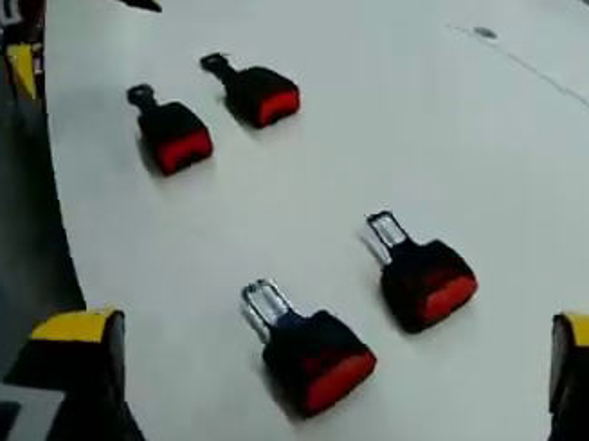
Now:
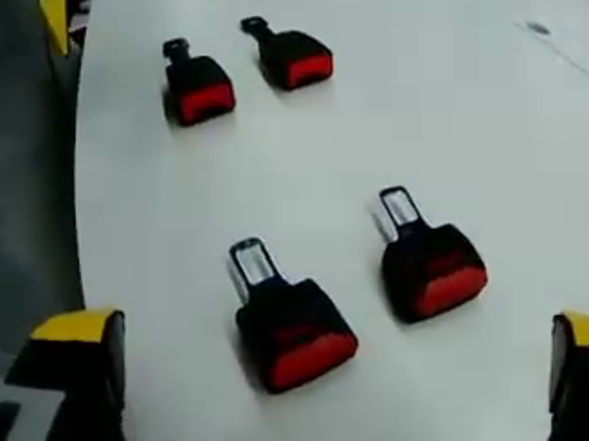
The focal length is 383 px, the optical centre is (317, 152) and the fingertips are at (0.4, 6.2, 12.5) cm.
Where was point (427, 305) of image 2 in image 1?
[429, 314]
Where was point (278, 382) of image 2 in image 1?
[311, 407]
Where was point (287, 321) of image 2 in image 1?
[311, 351]
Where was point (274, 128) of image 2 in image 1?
[252, 166]
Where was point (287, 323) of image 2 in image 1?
[311, 352]
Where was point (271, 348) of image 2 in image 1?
[301, 378]
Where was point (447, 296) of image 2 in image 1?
[446, 304]
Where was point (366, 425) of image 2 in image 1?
[393, 433]
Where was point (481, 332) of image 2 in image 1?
[480, 332]
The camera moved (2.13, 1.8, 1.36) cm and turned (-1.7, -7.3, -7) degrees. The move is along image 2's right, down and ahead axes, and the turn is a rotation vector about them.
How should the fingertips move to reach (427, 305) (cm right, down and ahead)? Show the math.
Same point in image 1: (429, 314)
Lens distortion: large, but it has little effect on this depth
Without the rotation = (429, 314) rotated by (1.7, 7.3, 7) degrees = (461, 323)
Shift in x = 461 − 427 = 34 px
Pixels from centre = 461 − 317 = 144 px
Depth = (focal length × move right − pixels from centre × move ahead) / shift = (383 × 2.13 − 144 × 1.36) / 34 = (815.79 − 195.84) / 34 = 619.95 / 34 = 18.2 cm
Right of the camera ≈ 5.7 cm
Down from the camera ≈ 8.0 cm
From the fingertips = (right, down, depth) − fingertips = (5.7, 8.0, 18.2) − (0.4, 6.2, 12.5) = (5.3, 1.8, 5.7) cm
Would closing now pinch that exact spot? no
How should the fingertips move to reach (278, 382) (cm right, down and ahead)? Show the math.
Same point in image 1: (311, 407)
Lens distortion: large, but it has little effect on this depth
Without the rotation = (311, 407) rotated by (1.7, 7.3, 7) degrees = (330, 392)
Shift in x = 330 − 278 = 52 px
Pixels from centre = 330 − 317 = 13 px
Depth = (focal length × move right − pixels from centre × move ahead) / shift = (383 × 2.13 − 13 × 1.36) / 52 = (815.79 − 17.68) / 52 = 798.11 / 52 = 15.3 cm
Right of the camera ≈ -1.8 cm
Down from the camera ≈ 10.6 cm
From the fingertips = (right, down, depth) − fingertips = (-1.8, 10.6, 15.3) − (0.4, 6.2, 12.5) = (-2.2, 4.4, 2.8) cm
Would closing now pinch that exact spot? no
